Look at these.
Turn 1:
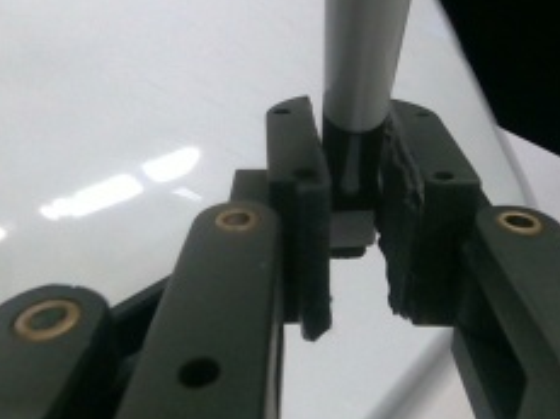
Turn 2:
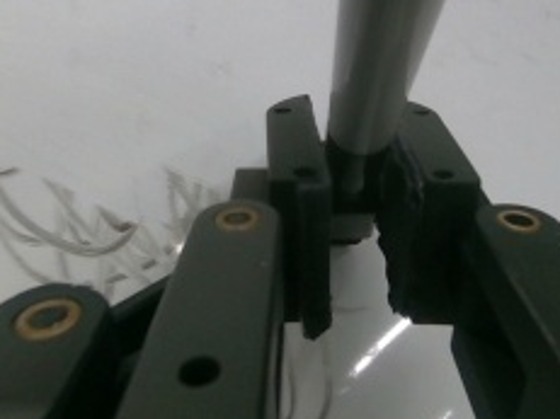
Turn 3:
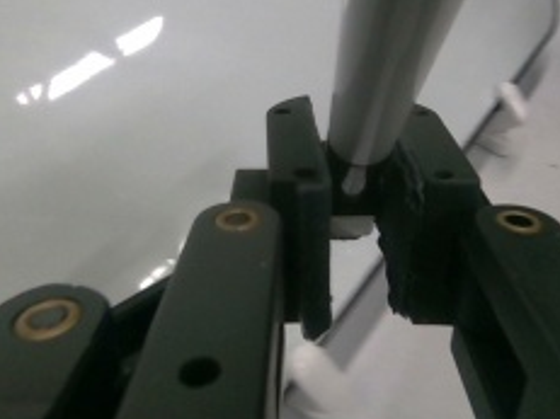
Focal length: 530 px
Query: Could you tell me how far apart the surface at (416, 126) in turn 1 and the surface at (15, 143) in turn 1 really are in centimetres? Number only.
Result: 13.5
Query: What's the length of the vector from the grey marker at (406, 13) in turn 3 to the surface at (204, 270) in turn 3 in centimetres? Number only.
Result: 4.1
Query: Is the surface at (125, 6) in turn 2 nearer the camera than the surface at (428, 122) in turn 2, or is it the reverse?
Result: surface at (428, 122) in turn 2
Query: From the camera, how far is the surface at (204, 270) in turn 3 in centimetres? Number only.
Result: 7.0
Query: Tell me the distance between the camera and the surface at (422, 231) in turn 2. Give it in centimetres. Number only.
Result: 8.5
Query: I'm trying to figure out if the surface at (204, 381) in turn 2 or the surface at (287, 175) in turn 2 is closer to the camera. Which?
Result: surface at (204, 381) in turn 2
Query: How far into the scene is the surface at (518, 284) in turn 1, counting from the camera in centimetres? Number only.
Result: 6.5
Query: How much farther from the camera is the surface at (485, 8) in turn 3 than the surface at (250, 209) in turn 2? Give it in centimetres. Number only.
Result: 17.2
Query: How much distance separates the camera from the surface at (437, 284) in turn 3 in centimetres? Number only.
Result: 9.0
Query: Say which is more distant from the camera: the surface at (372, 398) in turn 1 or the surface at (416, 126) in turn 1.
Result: surface at (372, 398) in turn 1
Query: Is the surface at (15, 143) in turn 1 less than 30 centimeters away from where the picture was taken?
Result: yes
